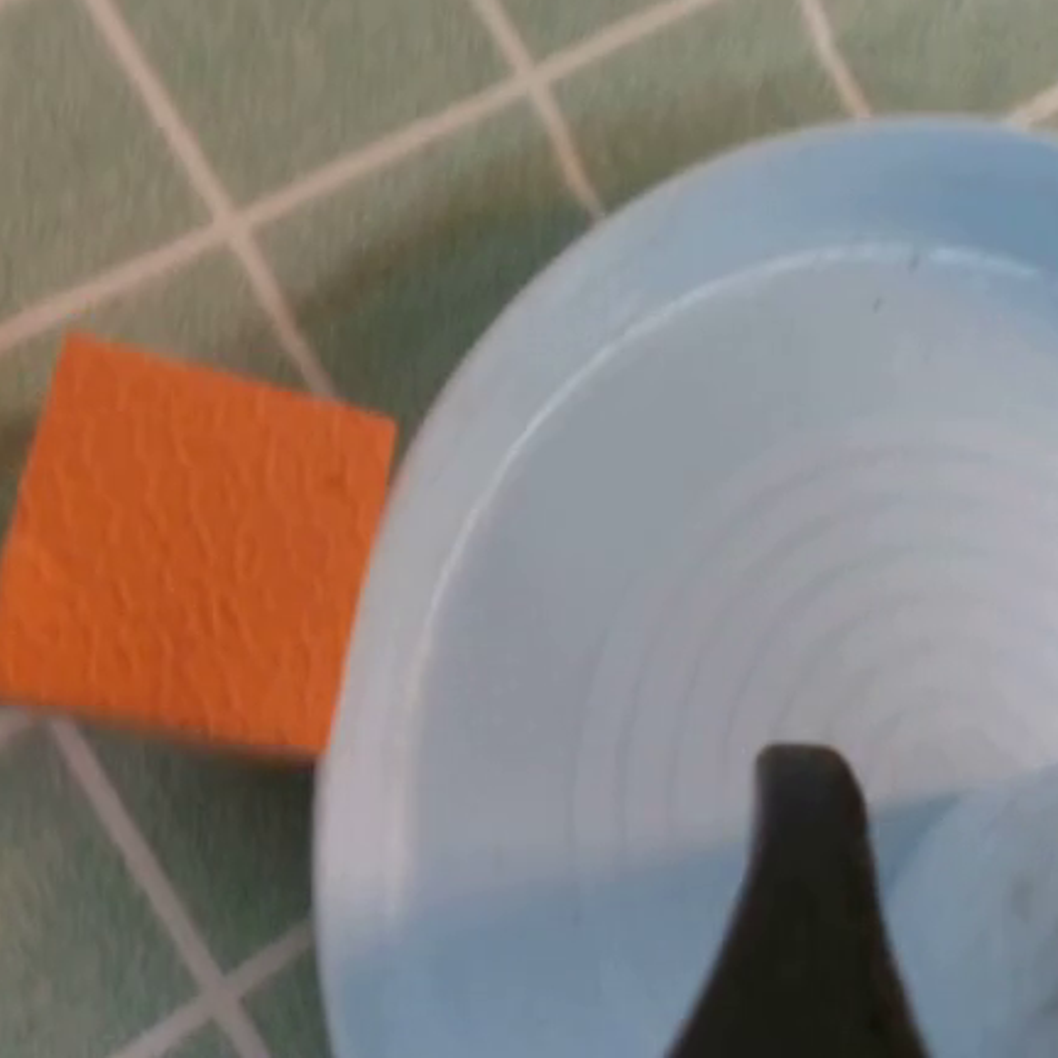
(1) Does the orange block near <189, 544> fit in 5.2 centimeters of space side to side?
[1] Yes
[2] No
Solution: [1]
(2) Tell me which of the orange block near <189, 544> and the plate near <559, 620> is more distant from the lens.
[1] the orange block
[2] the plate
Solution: [2]
